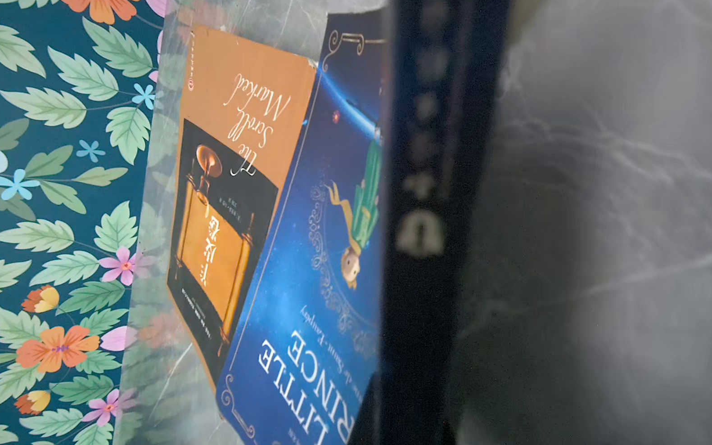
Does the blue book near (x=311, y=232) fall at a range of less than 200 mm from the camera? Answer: Yes
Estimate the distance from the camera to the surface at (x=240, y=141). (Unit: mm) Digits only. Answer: 200
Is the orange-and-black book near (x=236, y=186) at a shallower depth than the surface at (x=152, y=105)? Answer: Yes
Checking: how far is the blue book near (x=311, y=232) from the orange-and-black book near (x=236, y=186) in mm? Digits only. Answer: 86
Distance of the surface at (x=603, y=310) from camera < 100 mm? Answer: Yes
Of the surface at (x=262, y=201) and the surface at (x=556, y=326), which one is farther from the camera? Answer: surface at (x=262, y=201)
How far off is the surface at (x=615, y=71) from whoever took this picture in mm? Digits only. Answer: 70
